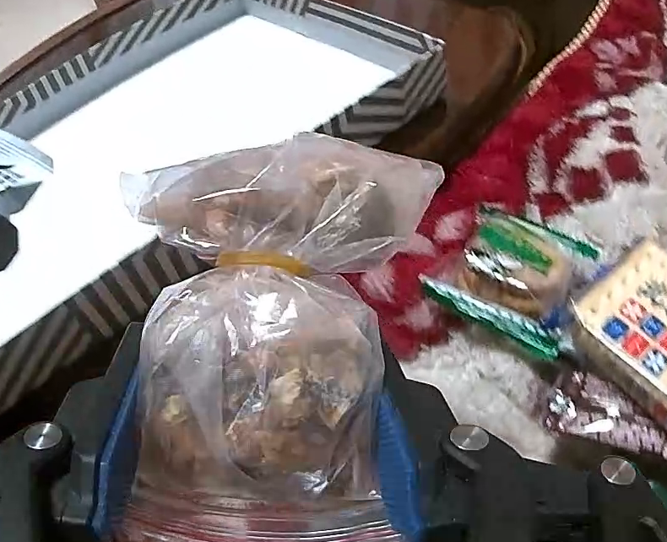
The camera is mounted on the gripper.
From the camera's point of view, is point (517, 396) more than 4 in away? Yes
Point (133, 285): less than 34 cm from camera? Yes
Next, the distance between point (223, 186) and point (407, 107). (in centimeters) About 19.1 cm
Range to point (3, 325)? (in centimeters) About 23.7 cm
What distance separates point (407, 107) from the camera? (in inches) About 11.2 in
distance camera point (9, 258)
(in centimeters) About 14.2 cm
